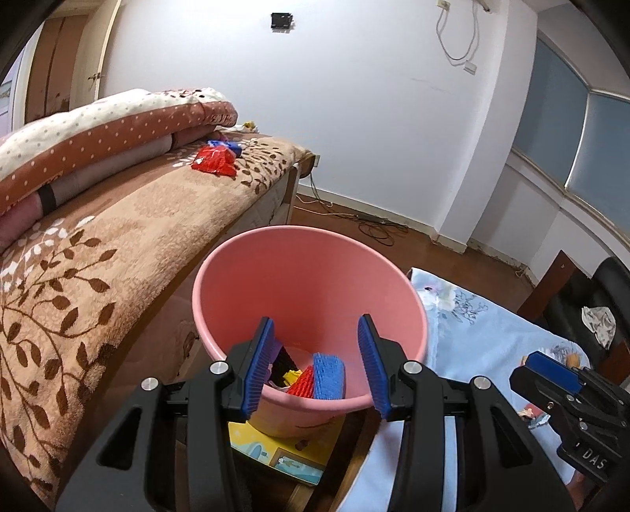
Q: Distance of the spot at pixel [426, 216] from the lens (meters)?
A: Roughly 1.678 m
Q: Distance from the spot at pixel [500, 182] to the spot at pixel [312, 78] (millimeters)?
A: Roughly 1632 mm
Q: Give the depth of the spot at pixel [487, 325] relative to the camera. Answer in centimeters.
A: Roughly 28.2 cm
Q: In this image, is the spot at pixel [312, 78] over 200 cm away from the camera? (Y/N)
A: N
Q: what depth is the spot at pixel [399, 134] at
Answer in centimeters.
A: Roughly 139.1 cm
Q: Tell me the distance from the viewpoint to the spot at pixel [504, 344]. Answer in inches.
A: Roughly 10.1 in
